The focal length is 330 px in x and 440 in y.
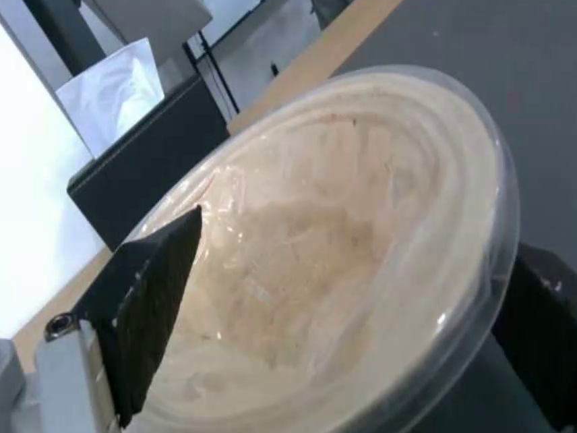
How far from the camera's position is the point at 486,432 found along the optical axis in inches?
4.06

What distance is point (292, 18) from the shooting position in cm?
309.4

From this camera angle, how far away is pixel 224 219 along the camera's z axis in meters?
0.197

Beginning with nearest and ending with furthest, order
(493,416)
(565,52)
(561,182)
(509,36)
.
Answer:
1. (493,416)
2. (561,182)
3. (565,52)
4. (509,36)

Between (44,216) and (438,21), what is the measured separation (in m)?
0.577

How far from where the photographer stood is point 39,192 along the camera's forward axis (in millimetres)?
502

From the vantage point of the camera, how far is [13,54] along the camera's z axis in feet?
1.549

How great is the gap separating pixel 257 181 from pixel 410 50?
24.2 cm

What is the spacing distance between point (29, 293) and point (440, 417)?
0.601 m

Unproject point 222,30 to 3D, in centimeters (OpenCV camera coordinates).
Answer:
(-54.8, -116.2, 277.3)

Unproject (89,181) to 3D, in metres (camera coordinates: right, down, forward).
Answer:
(-0.232, -0.030, 0.390)

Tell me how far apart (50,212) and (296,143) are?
497mm

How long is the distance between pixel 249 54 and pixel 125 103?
270.0 cm

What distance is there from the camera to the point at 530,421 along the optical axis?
98 mm

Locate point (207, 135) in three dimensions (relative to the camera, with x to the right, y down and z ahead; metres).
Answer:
(-0.111, -0.083, 0.459)

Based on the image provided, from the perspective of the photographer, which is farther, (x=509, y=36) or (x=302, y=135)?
(x=509, y=36)

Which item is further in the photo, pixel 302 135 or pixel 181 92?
pixel 181 92

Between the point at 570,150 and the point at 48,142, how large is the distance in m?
0.607

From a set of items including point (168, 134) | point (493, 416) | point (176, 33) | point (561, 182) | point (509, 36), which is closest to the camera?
point (493, 416)

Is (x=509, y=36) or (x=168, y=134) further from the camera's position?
(x=168, y=134)

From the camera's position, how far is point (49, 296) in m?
0.522

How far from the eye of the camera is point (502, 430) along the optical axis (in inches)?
3.97

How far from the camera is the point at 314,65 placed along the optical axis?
534 mm
